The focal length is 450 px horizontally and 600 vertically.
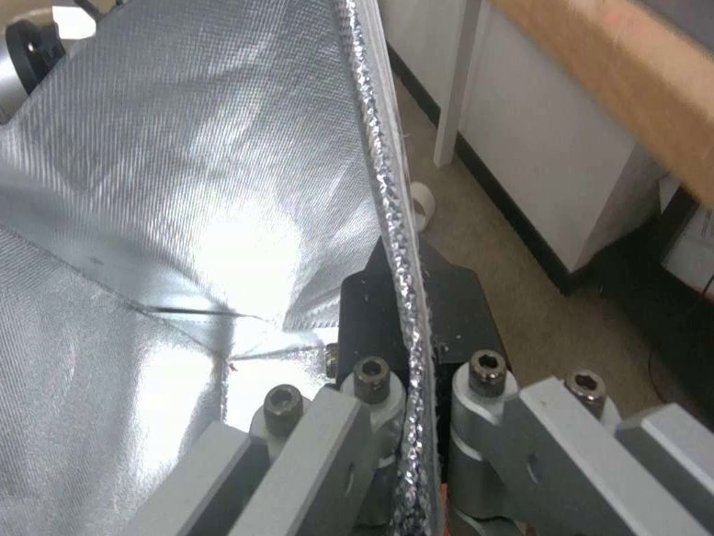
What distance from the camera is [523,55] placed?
39.22 inches

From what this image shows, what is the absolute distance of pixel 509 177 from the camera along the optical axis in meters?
1.13

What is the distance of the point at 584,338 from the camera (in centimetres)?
99.9

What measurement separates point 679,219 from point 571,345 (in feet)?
0.95

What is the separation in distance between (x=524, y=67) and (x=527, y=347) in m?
0.48

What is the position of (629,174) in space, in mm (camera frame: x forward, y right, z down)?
(875, 543, -140)

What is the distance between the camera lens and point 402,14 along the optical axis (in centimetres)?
137.8

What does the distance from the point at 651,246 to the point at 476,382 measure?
1.06 m

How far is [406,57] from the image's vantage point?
1.42m

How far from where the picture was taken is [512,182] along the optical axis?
1.12 m

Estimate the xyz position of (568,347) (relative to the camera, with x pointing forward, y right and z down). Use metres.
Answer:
(0.985, 0.470, 0.134)

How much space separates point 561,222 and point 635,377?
0.975 feet

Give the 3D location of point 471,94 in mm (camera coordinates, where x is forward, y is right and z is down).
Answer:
(1176, 305, -347)

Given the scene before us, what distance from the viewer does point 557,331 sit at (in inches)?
39.50

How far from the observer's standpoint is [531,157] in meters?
1.05

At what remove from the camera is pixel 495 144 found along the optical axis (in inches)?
45.11
